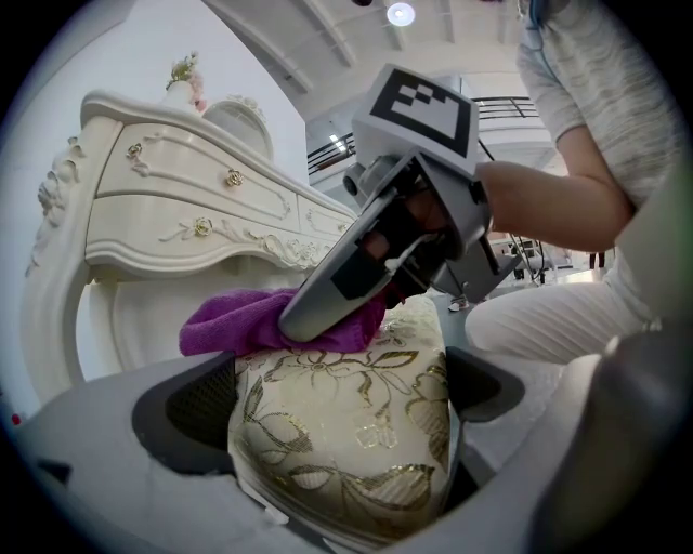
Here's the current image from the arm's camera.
Q1. Quick one: depth of the cloth near (x=227, y=324), in centimetres?
A1. 10.5

Q2. How far does the spot at (x=353, y=305) sit from the cloth near (x=227, y=324), in centimetres?
A2. 9.5

Q3. Which is the more faraway one, the spot at (x=238, y=315) or the spot at (x=457, y=141)?
A3. spot at (x=238, y=315)

Q4. In this image, is the spot at (x=194, y=247) over 7cm away from the camera? Answer yes or no.
A4. Yes

Q5. For the spot at (x=352, y=182) and the spot at (x=353, y=305), how much farther from the camera is the first, in centimetres?
A5. 2.8

Q6. Could you work out the distance between the spot at (x=457, y=141) and the spot at (x=238, y=315), in centimetres?
A6. 19.1

Q7. How far does the camera sit from the spot at (x=471, y=236), in centimetres?
A7. 8.5

